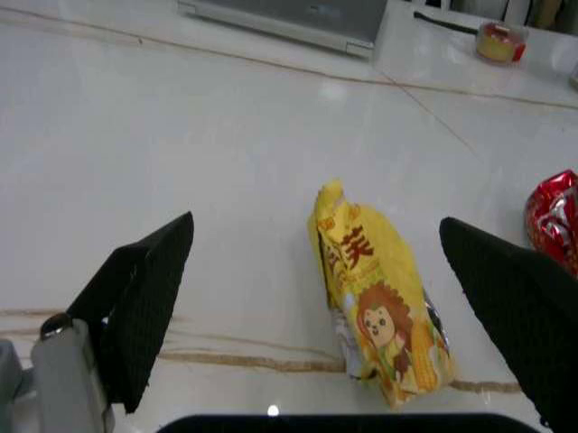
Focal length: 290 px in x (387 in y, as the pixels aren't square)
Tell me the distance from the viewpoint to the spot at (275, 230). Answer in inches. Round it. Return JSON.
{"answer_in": 9}
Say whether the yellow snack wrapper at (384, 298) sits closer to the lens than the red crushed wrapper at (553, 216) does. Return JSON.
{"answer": true}
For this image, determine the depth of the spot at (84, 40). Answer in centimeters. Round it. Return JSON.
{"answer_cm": 40}
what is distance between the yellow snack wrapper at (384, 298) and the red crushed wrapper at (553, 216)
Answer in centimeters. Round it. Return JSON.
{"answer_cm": 15}
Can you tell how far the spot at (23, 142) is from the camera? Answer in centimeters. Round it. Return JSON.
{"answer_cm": 27}
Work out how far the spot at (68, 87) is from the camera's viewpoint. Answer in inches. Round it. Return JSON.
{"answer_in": 13}
